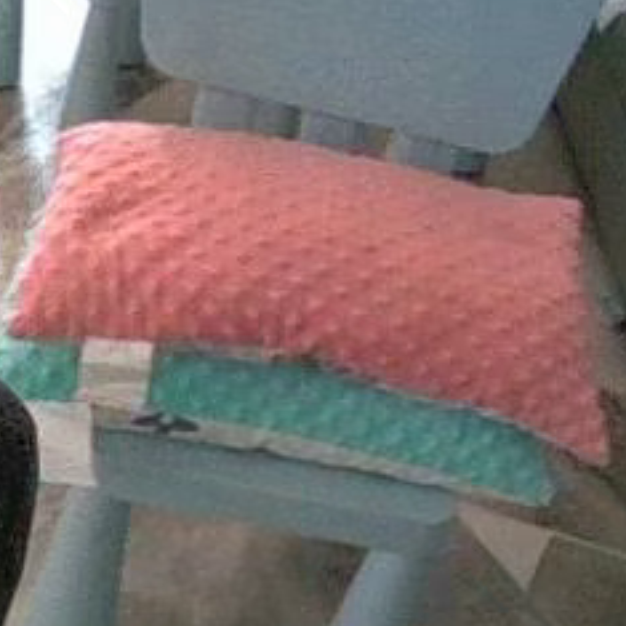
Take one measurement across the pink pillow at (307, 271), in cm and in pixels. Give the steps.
Physical size: about 40.0 cm
Edges: (43, 214), (585, 331)
Size in pixels = sqrt((585 - 43)^2 + (331 - 214)^2) = 554 px
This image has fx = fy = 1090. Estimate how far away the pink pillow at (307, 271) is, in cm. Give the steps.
Distance = focal length * physical size / size in pixels = 1090 * 40.0 / 554 = 78.7 cm
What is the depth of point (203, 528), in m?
1.137
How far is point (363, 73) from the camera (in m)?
0.900
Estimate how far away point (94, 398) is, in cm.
73.7
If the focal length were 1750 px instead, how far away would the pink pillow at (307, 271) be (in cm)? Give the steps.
Distance = focal length * physical size / size in pixels = 1750 * 40.0 / 554 = 126.4 cm
